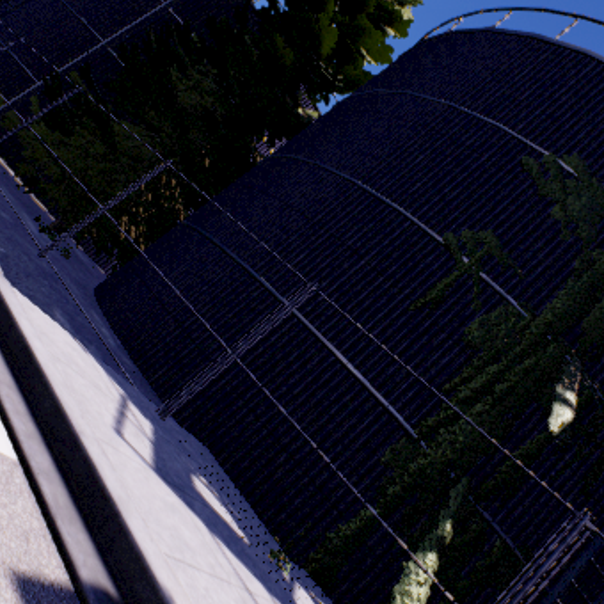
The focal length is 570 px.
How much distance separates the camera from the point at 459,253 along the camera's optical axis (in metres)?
10.9

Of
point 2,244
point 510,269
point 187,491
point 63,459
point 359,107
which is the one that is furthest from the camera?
point 359,107

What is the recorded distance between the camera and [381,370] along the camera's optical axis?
10304 millimetres

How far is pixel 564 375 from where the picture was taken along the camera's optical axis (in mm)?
9615

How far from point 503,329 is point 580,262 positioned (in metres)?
2.15

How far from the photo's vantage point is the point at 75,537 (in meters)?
3.69

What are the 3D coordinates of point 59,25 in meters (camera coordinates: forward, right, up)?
(24.31, -9.96, 11.56)

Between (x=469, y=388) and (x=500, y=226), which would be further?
(x=500, y=226)

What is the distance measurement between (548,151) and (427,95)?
142 inches

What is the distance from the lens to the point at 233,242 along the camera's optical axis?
1295cm

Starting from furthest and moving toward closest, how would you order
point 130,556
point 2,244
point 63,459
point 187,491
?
point 2,244 > point 187,491 > point 63,459 > point 130,556

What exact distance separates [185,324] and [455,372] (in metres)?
5.44

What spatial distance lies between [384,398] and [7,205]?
31.2ft

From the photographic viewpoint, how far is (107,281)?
15227mm

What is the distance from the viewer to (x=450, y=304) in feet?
34.8

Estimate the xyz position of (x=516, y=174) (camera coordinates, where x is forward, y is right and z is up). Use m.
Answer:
(11.53, 4.53, 2.69)

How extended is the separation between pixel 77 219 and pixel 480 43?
12911mm

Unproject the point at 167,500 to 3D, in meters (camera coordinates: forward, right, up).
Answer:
(5.34, -1.19, -1.79)

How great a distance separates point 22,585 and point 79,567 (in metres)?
0.50

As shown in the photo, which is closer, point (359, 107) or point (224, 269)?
point (224, 269)

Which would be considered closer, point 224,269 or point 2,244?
point 2,244

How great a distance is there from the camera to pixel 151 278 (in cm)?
1351

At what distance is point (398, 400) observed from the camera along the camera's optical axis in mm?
10065
